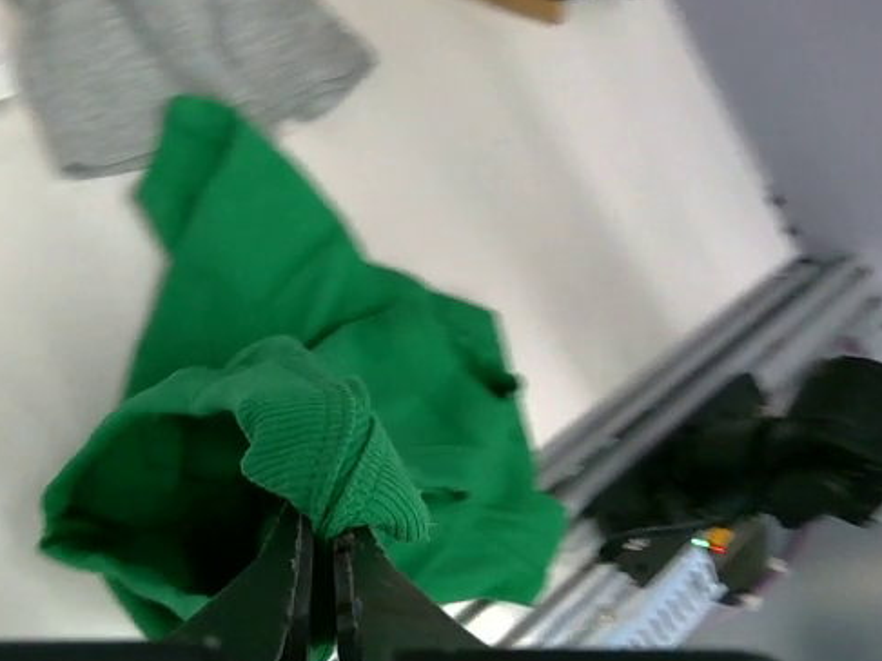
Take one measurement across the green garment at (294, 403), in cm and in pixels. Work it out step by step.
True size ≈ 23.7 cm
Opposite edges: (137, 355), (534, 478)
Size in the image = √((534 - 137)² + (478 - 355)²) = 416 px
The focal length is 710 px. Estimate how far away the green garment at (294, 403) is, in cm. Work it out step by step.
Depth = focal length · true size / size in the image = 710 · 23.7 / 416 = 40.4 cm
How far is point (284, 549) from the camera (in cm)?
11.7
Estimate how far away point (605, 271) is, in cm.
50.5
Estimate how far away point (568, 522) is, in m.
0.455
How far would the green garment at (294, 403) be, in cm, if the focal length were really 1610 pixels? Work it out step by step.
Depth = focal length · true size / size in the image = 1610 · 23.7 / 416 = 91.7 cm
